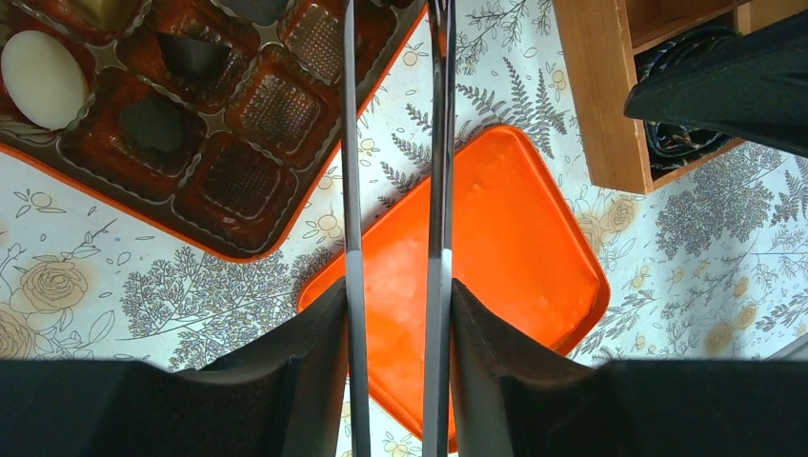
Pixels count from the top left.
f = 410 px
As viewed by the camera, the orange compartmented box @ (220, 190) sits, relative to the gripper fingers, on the left.
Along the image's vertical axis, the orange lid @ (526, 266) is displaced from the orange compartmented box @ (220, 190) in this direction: down.
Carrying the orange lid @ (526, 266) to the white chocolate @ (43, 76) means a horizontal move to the left in the frame.
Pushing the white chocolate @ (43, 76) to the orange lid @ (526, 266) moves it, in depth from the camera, farther
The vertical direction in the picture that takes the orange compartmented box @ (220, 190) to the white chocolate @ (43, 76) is up.
